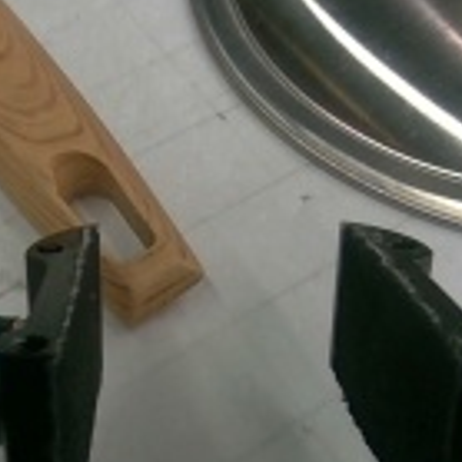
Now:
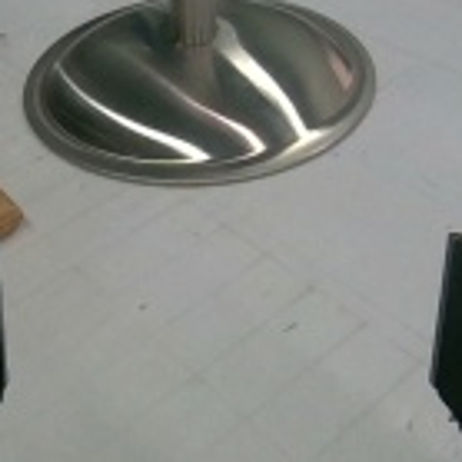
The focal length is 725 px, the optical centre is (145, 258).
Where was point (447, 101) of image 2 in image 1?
out of view
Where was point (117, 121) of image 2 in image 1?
[381, 64]
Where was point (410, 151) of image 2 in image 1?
out of view
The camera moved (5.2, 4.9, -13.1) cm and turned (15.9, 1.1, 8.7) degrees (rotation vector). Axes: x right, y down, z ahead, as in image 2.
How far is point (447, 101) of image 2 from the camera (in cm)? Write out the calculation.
In image 1: out of view, so can't triangulate
Depth by eye ≈ 28.3 cm
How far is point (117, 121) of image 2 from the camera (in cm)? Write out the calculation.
In image 1: (381, 64)
Lens distortion: small
Without the rotation = (381, 64) rotated by (-15.9, -1.1, -8.7) degrees = (341, 239)
Parallax in x = 341 − 117 = 224 px
Pixels from centre = 341 − 145 = 196 px
Depth = (focal length × move right − pixels from centre × move ahead) ÷ parallax = (725 × 5.2 − 196 × (-13.1)) ÷ 224 = (3770 − (-2567.6)) ÷ 224 = 6337.6 ÷ 224 = 28.3 cm
